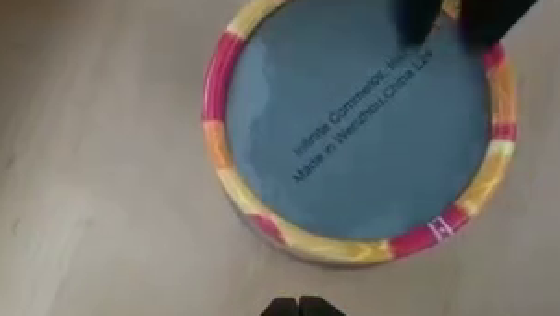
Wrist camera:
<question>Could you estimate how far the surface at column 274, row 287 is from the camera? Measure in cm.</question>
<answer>roughly 14.5 cm</answer>
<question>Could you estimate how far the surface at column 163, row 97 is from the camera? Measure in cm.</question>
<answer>roughly 15.3 cm</answer>
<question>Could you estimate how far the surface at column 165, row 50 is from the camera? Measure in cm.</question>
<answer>roughly 15.6 cm</answer>
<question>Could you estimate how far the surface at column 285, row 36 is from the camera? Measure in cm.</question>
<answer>roughly 12.9 cm</answer>
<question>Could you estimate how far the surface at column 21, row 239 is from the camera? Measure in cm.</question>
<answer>roughly 14.5 cm</answer>
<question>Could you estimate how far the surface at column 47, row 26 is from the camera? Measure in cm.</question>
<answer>roughly 15.6 cm</answer>
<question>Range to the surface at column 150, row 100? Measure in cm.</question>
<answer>roughly 15.3 cm</answer>
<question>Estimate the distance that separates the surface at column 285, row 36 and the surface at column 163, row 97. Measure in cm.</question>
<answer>roughly 4.1 cm</answer>
